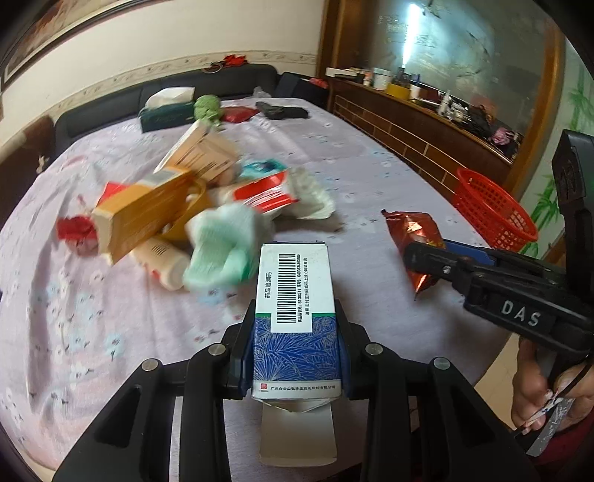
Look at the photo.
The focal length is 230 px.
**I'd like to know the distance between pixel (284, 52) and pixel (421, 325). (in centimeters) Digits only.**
198.5

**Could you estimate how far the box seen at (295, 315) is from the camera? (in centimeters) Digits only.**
9.4

